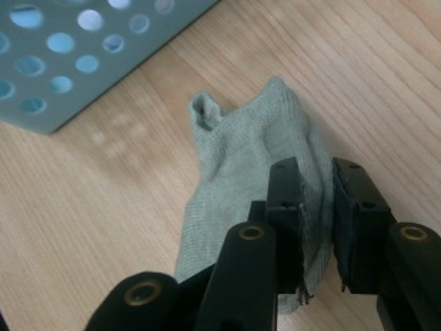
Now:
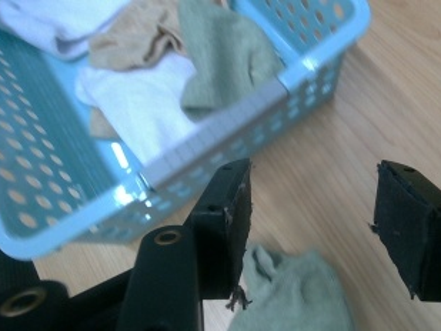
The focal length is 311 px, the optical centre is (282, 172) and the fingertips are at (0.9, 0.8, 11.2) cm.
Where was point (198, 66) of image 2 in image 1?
out of view
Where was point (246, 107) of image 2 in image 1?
out of view
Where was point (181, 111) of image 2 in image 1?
out of view
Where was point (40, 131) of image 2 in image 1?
out of view
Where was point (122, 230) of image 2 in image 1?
[31, 97]
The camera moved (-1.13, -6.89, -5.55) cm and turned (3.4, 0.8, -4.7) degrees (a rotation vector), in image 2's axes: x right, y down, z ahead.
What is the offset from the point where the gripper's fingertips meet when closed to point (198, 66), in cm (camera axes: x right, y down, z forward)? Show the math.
In image 1: out of view, so can't triangulate
Depth ~ 20.0 cm
Right of the camera = (x - centre x) * depth / focal length = (198 - 282) * 20.0 / 311 = -5.4 cm
Down from the camera = (y - centre y) * depth / focal length = (66 - 172) * 20.0 / 311 = -6.8 cm
Offset = (right, down, depth) - fingertips = (-5.4, -6.8, 20.0) - (0.9, 0.8, 11.2) = (-6.3, -7.6, 8.8) cm
Is that point where the fingertips would close? no
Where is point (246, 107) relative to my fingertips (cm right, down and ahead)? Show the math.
In image 1: out of view, so can't triangulate
Depth ~ 14.8 cm
Right of the camera = (x - centre x) * depth / focal length = (246 - 282) * 14.8 / 311 = -1.7 cm
Down from the camera = (y - centre y) * depth / focal length = (107 - 172) * 14.8 / 311 = -3.1 cm
Offset = (right, down, depth) - fingertips = (-1.7, -3.1, 14.8) - (0.9, 0.8, 11.2) = (-2.6, -3.9, 3.6) cm
Is that point where the fingertips would close? no
